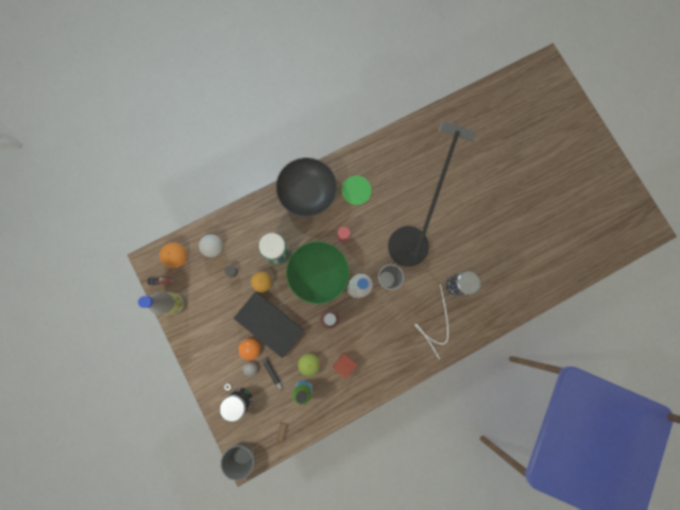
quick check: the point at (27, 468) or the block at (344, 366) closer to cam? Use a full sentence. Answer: The nearer to the camera, of the point at (27, 468) and the block at (344, 366), is the block at (344, 366).
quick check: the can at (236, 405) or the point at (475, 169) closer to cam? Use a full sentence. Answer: The nearer to the camera, of the can at (236, 405) and the point at (475, 169), is the can at (236, 405).
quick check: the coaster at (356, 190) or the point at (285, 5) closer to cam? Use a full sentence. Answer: The nearer to the camera, of the coaster at (356, 190) and the point at (285, 5), is the coaster at (356, 190).
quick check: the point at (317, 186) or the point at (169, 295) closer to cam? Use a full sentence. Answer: The nearer to the camera, of the point at (317, 186) and the point at (169, 295), is the point at (169, 295).
